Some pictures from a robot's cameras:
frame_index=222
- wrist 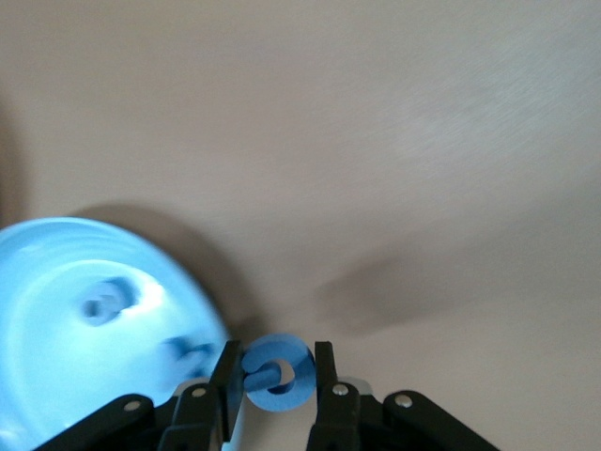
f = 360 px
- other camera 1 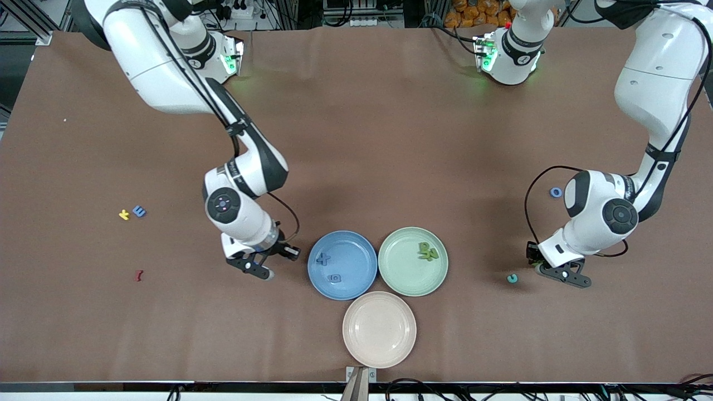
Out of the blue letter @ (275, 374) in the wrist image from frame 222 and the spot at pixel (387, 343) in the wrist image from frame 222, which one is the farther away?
the spot at pixel (387, 343) in the wrist image from frame 222
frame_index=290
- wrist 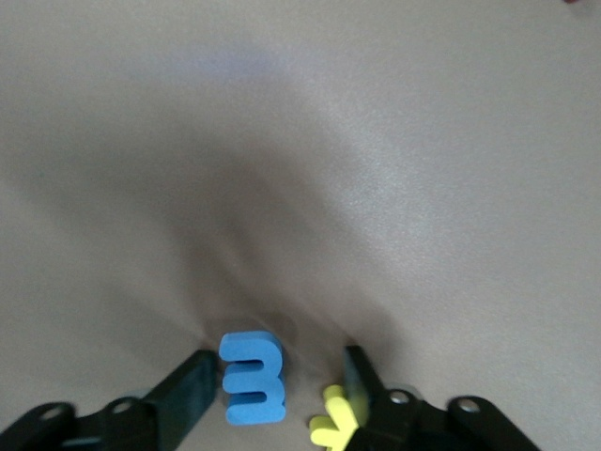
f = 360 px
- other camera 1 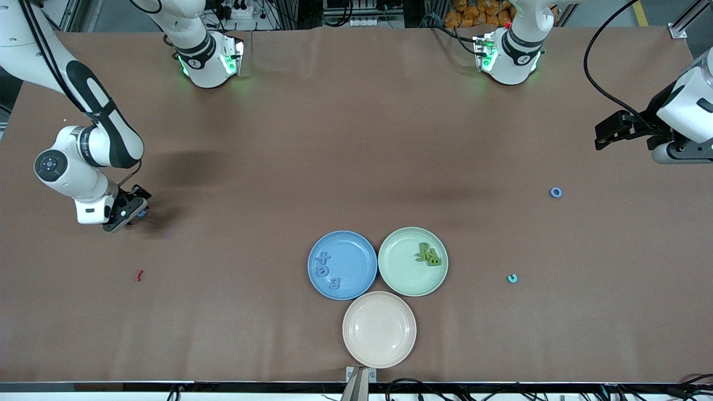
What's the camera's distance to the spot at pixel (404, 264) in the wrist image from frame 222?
19.4 cm
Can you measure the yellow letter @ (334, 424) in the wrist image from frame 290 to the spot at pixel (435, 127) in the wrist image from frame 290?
12.4 cm
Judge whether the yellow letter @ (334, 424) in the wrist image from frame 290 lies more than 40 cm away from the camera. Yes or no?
no
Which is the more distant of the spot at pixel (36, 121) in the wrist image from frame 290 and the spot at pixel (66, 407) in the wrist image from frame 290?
the spot at pixel (36, 121) in the wrist image from frame 290
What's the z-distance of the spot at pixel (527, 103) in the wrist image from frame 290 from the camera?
13.3 cm
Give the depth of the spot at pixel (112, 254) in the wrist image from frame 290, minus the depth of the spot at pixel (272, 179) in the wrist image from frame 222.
-6.2 cm
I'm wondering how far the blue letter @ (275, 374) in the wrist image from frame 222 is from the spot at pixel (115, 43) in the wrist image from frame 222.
19.9 cm
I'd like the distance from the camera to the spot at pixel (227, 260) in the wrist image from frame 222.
20.8 cm
